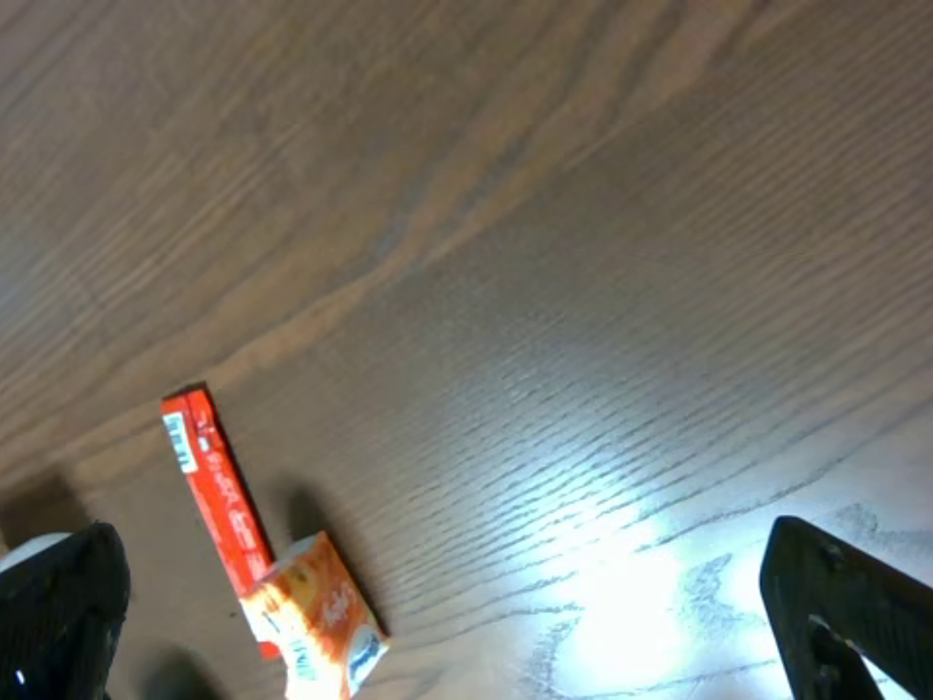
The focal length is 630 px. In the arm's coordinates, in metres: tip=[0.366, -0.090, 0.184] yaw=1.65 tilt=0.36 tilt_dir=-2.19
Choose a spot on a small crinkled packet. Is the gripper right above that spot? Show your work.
Small crinkled packet: pixel (308, 609)
Where the gripper would land: (559, 343)
Offset right in the image ≈ -0.107 m
Offset up in the image ≈ -0.128 m
Image right, in the arm's axes = (cos(yaw), sin(yaw)) = (cos(1.65), sin(1.65)) = (-0.079, 0.997)
Image up, in the arm's axes = (-sin(yaw), cos(yaw)) = (-0.997, -0.079)
Move = offset right × image right + offset up × image up = -0.107 × (-0.079, 0.997) + (-0.128) × (-0.997, -0.079) = (0.136, -0.097) m
Target = tip + move = (0.366, -0.090) + (0.136, -0.097) = (0.502, -0.187) m
Length of the move = √(0.136² + (-0.097)²) = 0.167 m
Lined up (within 0.02 m)? 0.167 ≥ 0.02, so no
